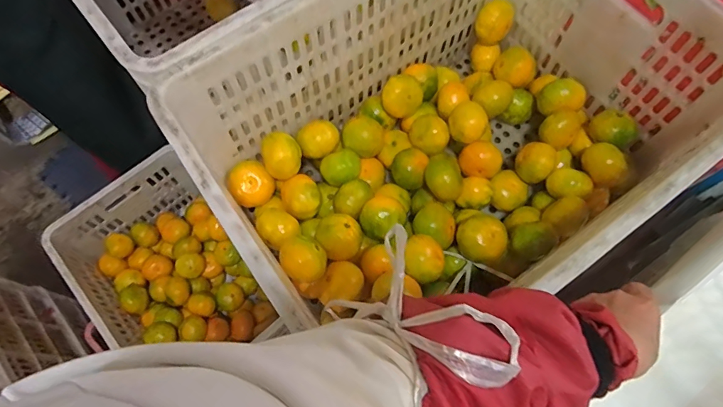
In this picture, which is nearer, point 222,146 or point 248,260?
point 248,260

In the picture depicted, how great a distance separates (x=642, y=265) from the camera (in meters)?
0.660

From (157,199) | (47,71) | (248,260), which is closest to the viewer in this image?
(248,260)

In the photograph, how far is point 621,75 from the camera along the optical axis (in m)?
0.678

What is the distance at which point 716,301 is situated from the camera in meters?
0.604

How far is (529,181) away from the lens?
0.697m

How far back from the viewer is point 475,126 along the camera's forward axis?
2.249ft

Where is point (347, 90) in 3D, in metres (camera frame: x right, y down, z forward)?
(-0.022, -0.177, 0.702)

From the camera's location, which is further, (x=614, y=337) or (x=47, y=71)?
(x=47, y=71)

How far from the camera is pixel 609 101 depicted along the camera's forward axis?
71.5 centimetres

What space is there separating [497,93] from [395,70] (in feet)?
0.558

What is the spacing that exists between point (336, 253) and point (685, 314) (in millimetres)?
479

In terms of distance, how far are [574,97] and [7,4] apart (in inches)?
35.43

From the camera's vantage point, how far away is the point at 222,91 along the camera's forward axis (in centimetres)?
53.3

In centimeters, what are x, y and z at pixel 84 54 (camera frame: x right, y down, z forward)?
(-49.5, -26.5, 80.3)

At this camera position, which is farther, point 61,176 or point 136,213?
point 61,176

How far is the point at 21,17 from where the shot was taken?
2.373 ft

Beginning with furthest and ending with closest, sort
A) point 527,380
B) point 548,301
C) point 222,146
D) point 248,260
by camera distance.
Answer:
point 222,146 → point 248,260 → point 548,301 → point 527,380

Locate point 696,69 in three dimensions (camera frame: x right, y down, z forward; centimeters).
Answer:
(43.1, -17.2, 57.8)

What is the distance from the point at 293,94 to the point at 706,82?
0.541 m

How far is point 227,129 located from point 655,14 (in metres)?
0.585

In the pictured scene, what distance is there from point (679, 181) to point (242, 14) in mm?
489

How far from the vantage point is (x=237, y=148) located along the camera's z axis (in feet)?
2.164
